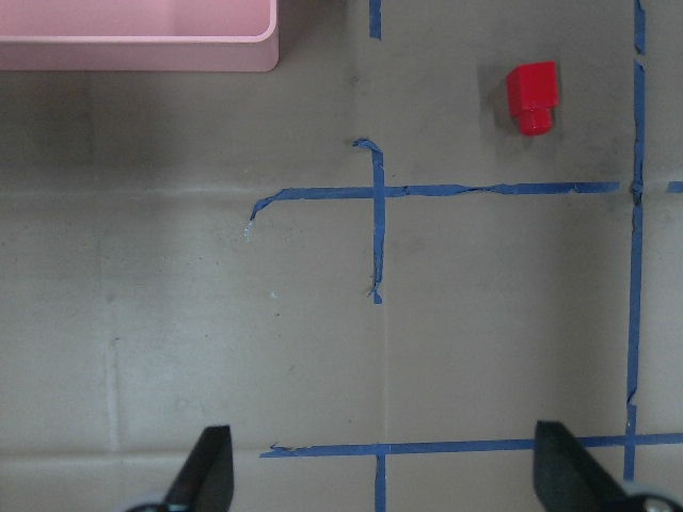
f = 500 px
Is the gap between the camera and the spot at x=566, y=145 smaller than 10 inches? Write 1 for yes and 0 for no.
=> 0
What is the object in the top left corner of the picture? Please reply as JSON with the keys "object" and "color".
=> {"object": "plastic bin or tray, partly in view", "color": "pink"}
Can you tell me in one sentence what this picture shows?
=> A top-down view of a brown, cardboard-like surface marked with strips of blue tape, with a small red block, part of a pink container, and two dark gripper fingers at the bottom edge.
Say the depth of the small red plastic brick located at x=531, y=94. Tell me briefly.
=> Around 16 inches.
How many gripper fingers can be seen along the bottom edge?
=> There are two gripper fingers.
